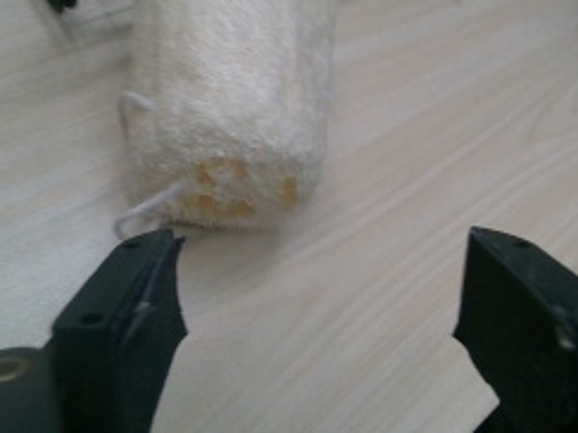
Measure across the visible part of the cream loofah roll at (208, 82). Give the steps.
Actual span ≈ 5.8 cm
Edge pixels: (134, 77), (328, 92)
Apparent span = √((328 - 134)² + (92 - 77)²) = 195 px
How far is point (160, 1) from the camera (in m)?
0.143
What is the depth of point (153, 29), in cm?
14.2
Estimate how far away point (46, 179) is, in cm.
16.6
